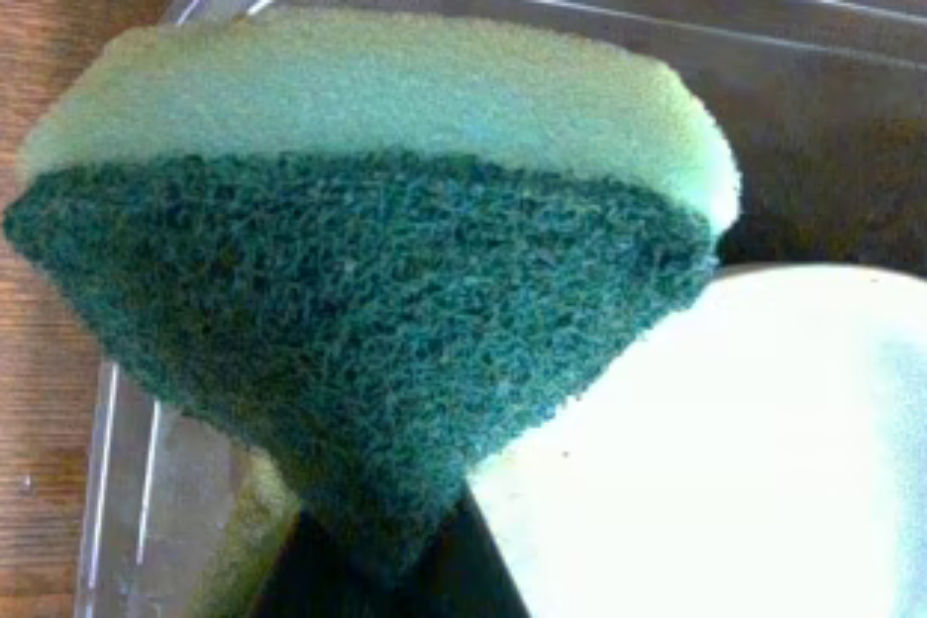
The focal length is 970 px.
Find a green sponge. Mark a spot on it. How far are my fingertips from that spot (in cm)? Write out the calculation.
Where the fingertips would meet: at (388, 521), depth ≈ 9.5 cm
Green sponge: at (366, 212), depth ≈ 7.2 cm
Ahead = object depth - fingertip depth = 7.2 - 9.5 = -2.3 cm
Right of the fingertips ≈ -0.1 cm
Down from the fingertips ≈ -3.1 cm
Straight-line distance = √(ahead² + right² + down²) = √((-2.3)² + (-0.1)² + (-3.1)²) = 3.9 cm
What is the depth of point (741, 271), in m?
0.23
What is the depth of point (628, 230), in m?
0.07
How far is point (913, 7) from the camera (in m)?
0.24
